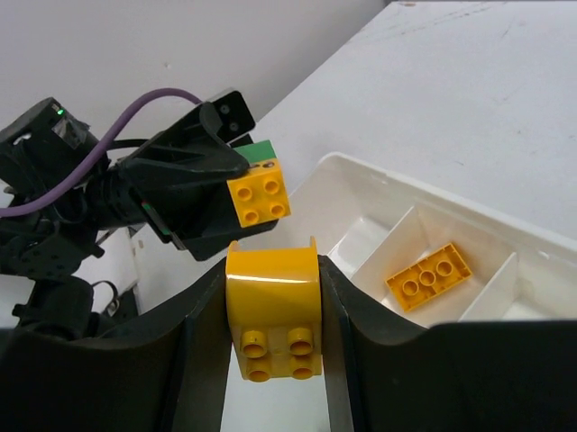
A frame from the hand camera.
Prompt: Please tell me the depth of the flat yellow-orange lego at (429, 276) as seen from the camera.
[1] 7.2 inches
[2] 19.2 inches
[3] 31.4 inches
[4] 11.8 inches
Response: 4

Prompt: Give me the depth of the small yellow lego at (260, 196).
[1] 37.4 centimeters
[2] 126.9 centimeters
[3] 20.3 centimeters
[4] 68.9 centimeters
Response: 3

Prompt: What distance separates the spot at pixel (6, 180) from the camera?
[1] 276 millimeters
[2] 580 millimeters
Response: 1

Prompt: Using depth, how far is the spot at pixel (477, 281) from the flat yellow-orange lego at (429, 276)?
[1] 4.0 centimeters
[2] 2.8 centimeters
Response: 1

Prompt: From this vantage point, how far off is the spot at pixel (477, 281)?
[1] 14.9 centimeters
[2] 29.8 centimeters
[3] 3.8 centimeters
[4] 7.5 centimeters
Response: 2

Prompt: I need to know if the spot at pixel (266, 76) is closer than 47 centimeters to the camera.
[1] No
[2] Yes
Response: 1

